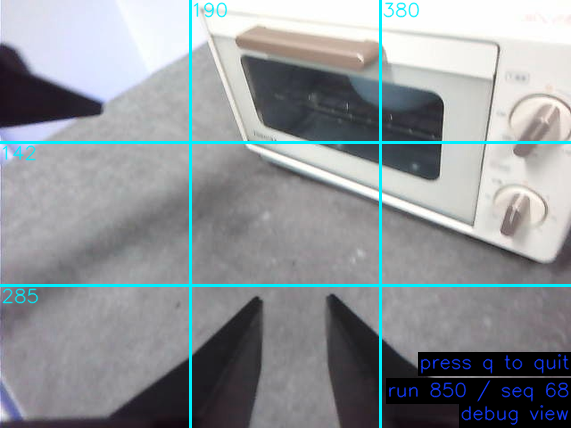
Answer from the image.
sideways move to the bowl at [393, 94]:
8.0 cm to the right
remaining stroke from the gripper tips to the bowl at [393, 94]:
23.0 cm
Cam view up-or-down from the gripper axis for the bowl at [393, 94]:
Up
